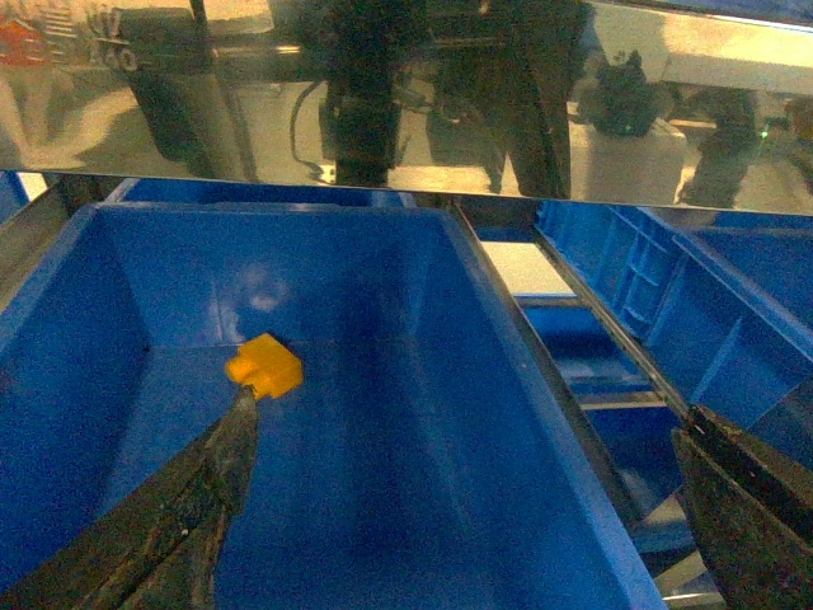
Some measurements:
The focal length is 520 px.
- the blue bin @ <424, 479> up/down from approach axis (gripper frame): down 306 mm
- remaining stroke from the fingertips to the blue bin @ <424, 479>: 261 mm
